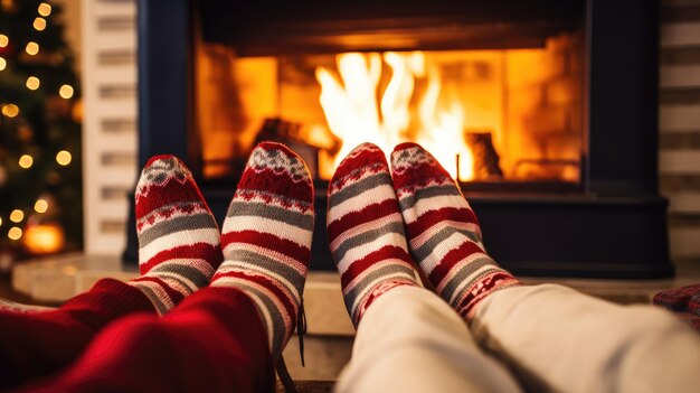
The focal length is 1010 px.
Query: How wide is the fair isle patterned sock at column 270, row 239, so I know how far to open the claw? Roughly is fine. Tell me briefly.
Result: About 10 cm, judging by the image.
Query: Depth estimate for the fair isle patterned sock at column 270, row 239, please. Roughly is fine. Tell me briefly.
Result: Approximately 112 cm.
Query: How long is the fair isle patterned sock at column 270, row 239 at its longest point? Roughly is fine. Tell me briefly.
Result: Best guess, 24 cm.
